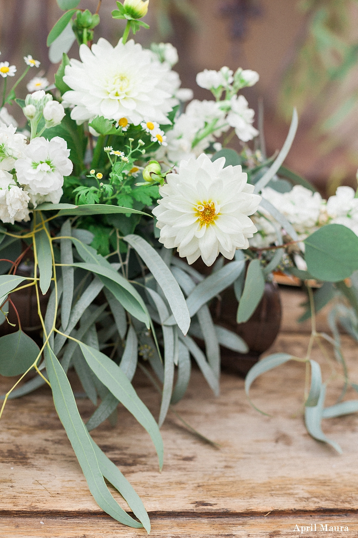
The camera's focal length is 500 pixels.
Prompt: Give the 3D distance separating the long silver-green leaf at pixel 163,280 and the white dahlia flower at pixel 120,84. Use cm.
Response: About 19.5 cm apart.

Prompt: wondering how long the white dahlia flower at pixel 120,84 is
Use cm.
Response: I'd guess 11.1 cm.

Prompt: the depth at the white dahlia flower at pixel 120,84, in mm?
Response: That's 485 mm.

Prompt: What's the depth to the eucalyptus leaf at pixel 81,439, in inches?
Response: 17.4 in from the camera.

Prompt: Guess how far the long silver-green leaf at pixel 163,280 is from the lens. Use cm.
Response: Approximately 47.5 cm.

